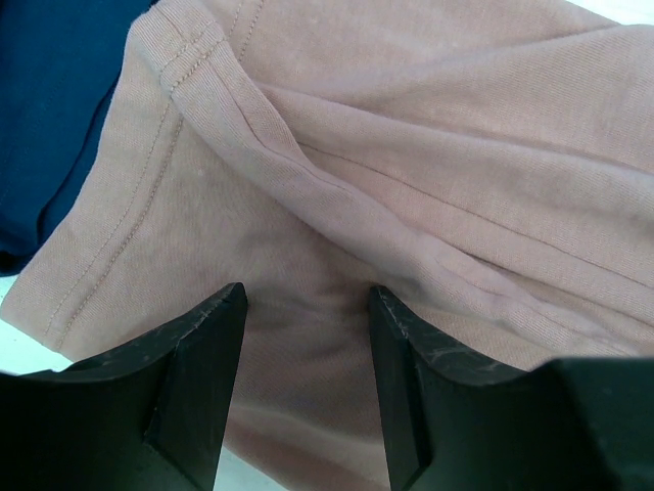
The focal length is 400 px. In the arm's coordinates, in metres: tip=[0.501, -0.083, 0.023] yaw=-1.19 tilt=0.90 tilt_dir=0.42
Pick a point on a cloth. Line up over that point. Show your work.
Cloth: at (409, 153)
Where the gripper would land: (305, 293)
Error right in the image ≈ 0.039 m
Error up in the image ≈ 0.053 m
Image right, in the arm's axes = (cos(yaw), sin(yaw)) = (cos(-1.19), sin(-1.19)) = (0.372, -0.928)
Image up, in the arm's axes = (-sin(yaw), cos(yaw)) = (0.928, 0.372)
Move = error right · image right + error up · image up = 0.039 · (0.372, -0.928) + 0.053 · (0.928, 0.372) = (0.064, -0.016) m
Goal = tip + move = (0.501, -0.083) + (0.064, -0.016) = (0.565, -0.099) m
Length of the move = √(0.064² + (-0.016)²) = 0.066 m
Lined up to begin with (within 0.02 m)? 0.066 ≥ 0.02, so no
